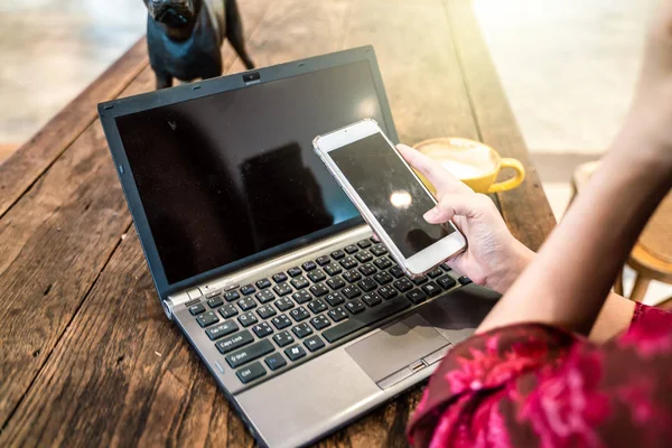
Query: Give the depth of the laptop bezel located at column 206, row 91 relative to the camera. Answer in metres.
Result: roughly 0.893 m
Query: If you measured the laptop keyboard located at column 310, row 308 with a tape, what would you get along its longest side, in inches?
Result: roughly 9.2 in
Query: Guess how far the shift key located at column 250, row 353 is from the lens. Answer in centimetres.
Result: roughly 79.0 cm
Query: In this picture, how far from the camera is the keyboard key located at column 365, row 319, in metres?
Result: roughly 0.840 m
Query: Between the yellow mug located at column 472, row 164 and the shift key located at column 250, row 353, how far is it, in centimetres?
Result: roughly 38.4 cm
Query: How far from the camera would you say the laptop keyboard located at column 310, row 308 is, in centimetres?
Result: roughly 84.3 cm
